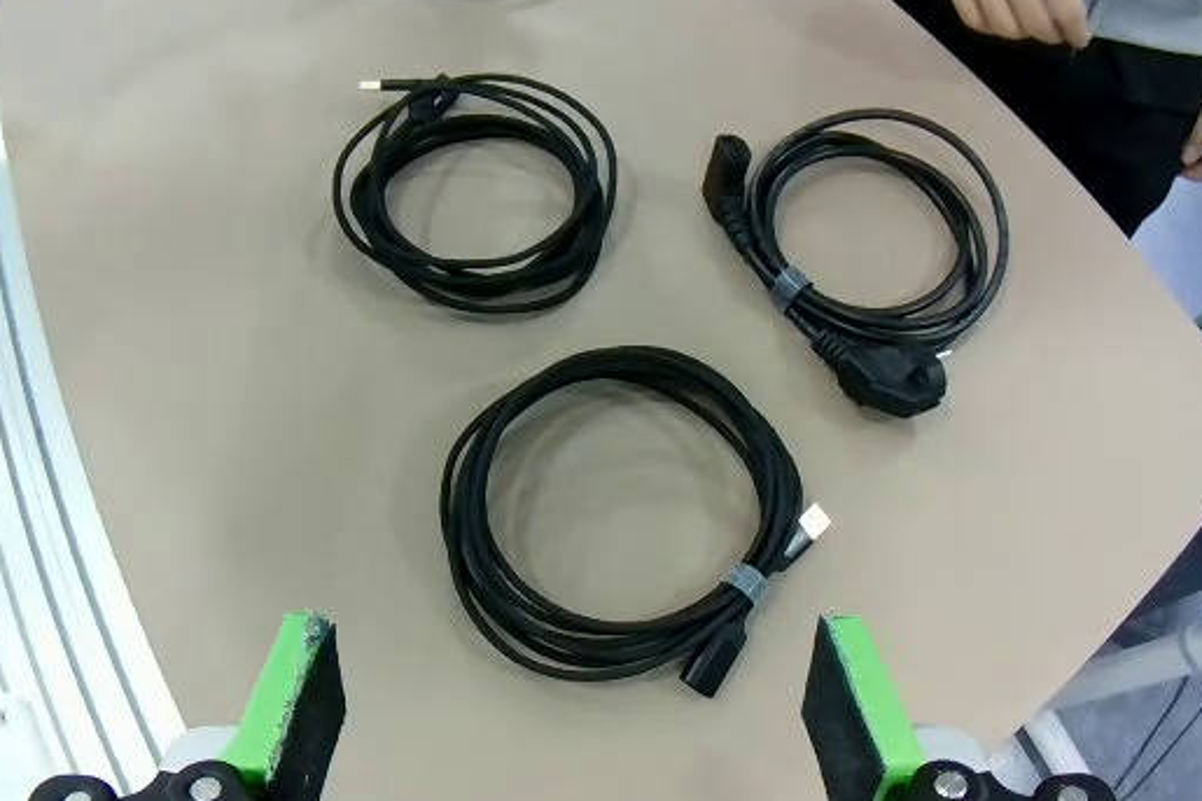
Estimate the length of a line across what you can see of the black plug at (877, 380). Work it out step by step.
Actual span: about 2.9 cm
Edges: (874, 407), (881, 346)
Span in pixels = sqrt((881 - 874)^2 + (407 - 346)^2) = 61 px
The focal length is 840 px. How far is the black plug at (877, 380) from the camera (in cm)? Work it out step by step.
Distance = focal length * actual span / span in pixels = 840 * 2.9 / 61 = 39.9 cm
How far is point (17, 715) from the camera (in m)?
0.444
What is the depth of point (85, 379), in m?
0.394
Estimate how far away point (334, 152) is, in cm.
45.5
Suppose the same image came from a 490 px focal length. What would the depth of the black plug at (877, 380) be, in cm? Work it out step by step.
Distance = focal length * actual span / span in pixels = 490 * 2.9 / 61 = 23.3 cm
